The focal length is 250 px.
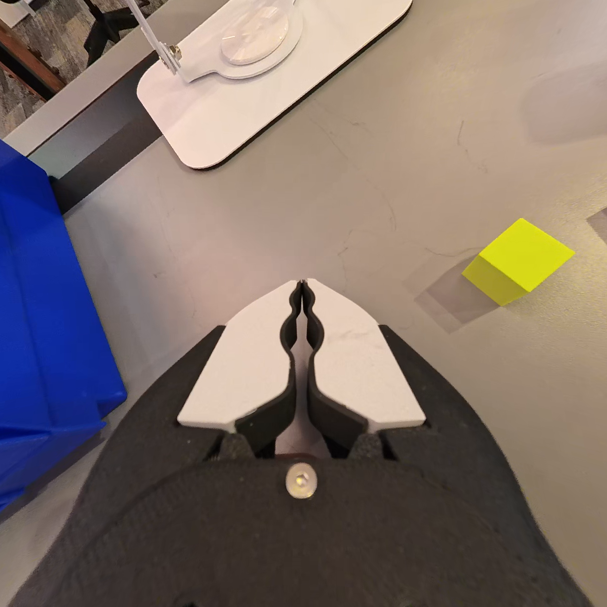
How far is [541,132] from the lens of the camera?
0.485 feet

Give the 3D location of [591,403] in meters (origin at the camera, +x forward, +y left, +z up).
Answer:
(0.112, -0.127, -0.044)

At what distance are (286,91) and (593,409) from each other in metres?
0.272

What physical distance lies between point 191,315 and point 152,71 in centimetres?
26.5

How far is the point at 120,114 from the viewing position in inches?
10.18

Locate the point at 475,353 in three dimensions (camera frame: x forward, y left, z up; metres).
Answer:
(0.128, -0.086, -0.025)

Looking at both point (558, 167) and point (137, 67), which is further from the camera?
point (137, 67)

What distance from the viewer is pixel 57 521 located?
0.527 feet

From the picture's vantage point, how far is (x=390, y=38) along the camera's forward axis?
195mm

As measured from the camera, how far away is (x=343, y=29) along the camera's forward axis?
0.204 metres

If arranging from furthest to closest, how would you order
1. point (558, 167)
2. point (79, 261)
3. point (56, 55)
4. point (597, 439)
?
1. point (56, 55)
2. point (79, 261)
3. point (558, 167)
4. point (597, 439)

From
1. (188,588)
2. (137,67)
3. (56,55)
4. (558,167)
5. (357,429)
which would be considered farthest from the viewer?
(56,55)

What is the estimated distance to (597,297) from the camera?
12.1 cm

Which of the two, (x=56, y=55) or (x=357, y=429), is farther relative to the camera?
(x=56, y=55)

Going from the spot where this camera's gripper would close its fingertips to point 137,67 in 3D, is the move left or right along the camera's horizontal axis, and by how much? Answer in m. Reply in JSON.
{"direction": "left", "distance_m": 0.178}

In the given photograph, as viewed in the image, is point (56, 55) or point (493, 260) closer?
point (493, 260)

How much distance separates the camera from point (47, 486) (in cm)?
16.9

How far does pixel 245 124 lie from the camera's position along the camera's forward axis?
8.04 inches

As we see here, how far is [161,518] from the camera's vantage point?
44 millimetres

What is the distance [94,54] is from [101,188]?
7.006ft

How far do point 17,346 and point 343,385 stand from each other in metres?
0.161

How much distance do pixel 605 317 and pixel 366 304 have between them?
108 millimetres

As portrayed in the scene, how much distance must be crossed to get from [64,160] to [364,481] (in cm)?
38.0

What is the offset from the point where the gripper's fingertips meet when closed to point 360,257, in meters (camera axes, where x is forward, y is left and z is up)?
(0.014, -0.035, 0.018)

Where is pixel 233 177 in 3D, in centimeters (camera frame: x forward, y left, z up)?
(19.9, 5.5, 9.8)

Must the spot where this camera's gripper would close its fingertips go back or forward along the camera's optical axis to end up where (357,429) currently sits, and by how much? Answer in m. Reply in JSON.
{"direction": "back", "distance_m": 0.078}

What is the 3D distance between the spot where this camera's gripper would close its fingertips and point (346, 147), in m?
0.111
